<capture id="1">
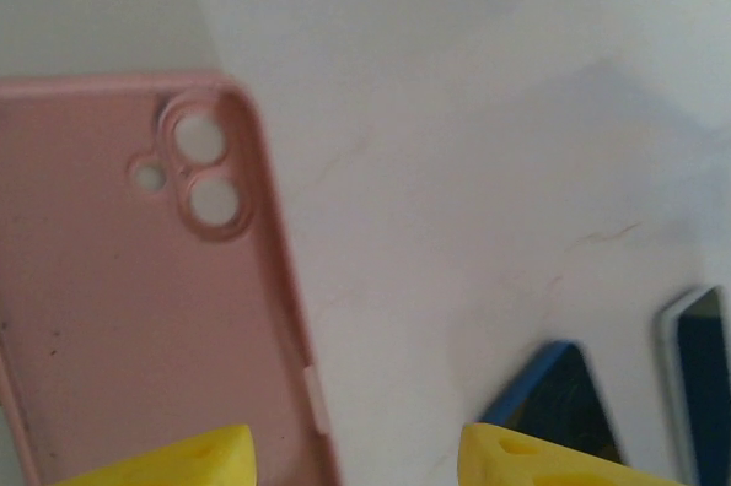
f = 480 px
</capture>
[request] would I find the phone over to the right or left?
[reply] right
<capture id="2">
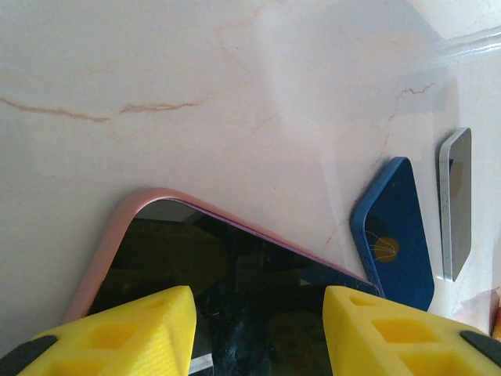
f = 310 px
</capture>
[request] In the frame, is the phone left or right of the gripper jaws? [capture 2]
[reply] right
